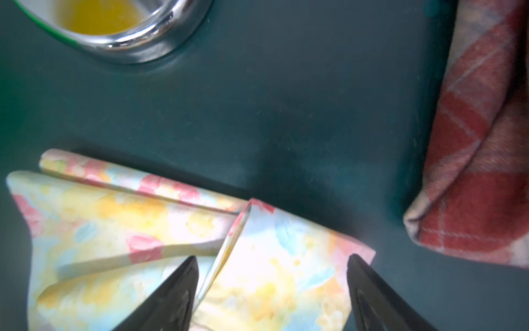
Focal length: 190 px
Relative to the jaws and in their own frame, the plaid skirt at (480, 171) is one hundred twenty-eight millimetres to the right, thirty-four millimetres up and thirty-five millimetres forward.
